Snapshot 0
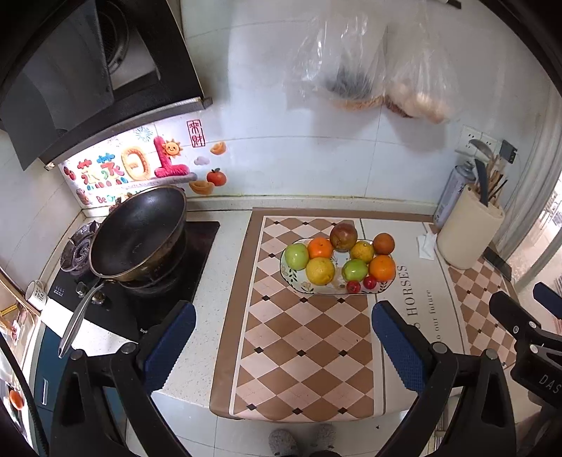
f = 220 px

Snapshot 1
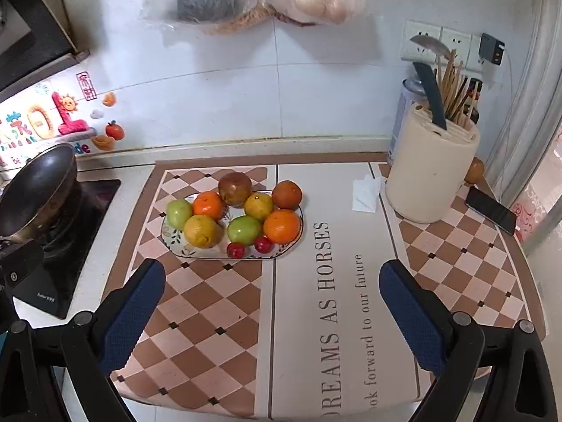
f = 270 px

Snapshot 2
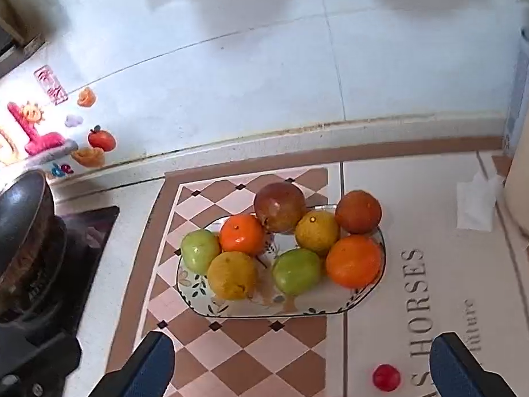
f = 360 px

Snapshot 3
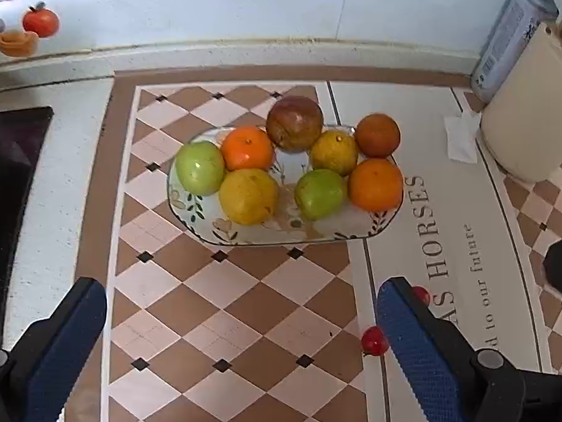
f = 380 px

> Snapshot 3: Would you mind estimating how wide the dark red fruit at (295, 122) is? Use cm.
7.1 cm
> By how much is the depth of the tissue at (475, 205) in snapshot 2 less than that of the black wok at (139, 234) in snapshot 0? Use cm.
9.4 cm
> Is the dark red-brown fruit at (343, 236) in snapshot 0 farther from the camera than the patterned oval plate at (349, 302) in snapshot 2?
yes
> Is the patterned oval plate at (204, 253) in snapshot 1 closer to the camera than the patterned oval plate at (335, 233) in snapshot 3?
no
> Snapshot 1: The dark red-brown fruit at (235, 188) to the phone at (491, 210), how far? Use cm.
60.2 cm
